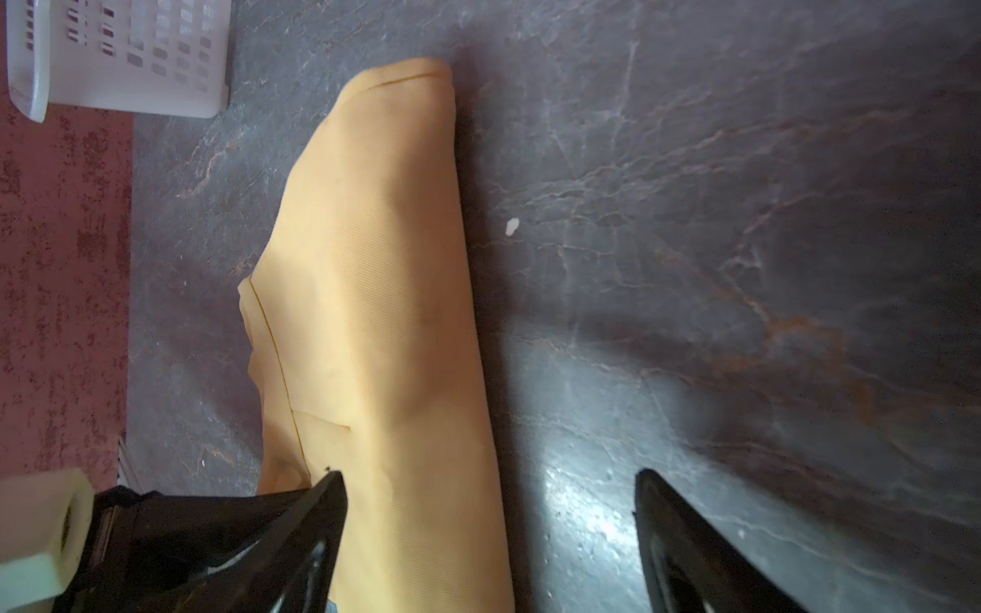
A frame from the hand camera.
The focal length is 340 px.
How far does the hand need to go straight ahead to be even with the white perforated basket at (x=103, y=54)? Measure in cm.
20.4 cm ahead.
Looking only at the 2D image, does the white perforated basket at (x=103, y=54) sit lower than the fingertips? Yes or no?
No.
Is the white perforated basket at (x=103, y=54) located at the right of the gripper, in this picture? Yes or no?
No
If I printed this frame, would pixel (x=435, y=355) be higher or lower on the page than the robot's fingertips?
In the frame, pixel (x=435, y=355) appears higher than the robot's fingertips.
